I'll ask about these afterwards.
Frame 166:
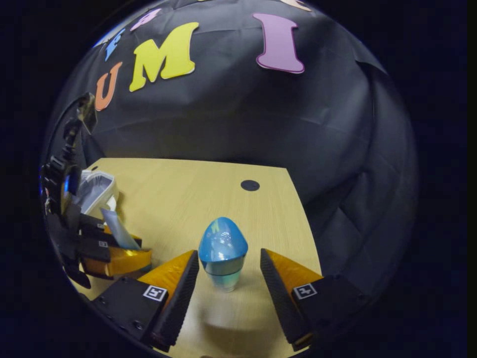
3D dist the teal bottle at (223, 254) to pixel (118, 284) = 7.9 cm.
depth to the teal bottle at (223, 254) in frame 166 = 10.7 cm.
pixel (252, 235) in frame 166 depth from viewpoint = 28.9 cm.
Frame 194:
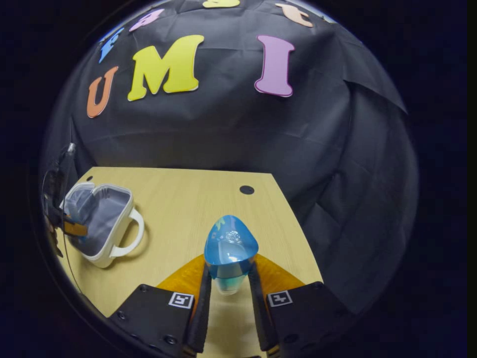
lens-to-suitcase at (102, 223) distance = 30.6 cm.
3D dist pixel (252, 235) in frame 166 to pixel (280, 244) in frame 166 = 5.7 cm.
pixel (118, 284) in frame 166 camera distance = 5.5 cm.
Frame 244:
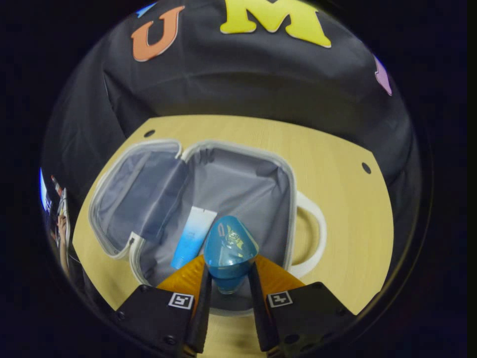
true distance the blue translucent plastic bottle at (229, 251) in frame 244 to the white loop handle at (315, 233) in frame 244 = 22.7 cm.
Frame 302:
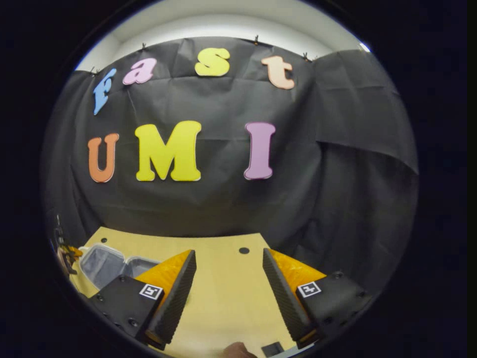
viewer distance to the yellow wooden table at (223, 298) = 41.2 cm.
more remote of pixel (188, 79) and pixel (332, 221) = Pixel (332, 221).
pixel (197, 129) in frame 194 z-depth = 59.0 cm.
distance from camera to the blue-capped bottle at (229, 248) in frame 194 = 9.4 cm.
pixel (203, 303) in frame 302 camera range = 37.6 cm.
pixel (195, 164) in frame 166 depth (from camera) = 56.2 cm.
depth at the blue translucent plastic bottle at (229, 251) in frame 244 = 9.9 cm.
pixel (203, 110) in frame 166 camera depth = 50.8 cm.
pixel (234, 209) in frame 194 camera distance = 46.5 cm.
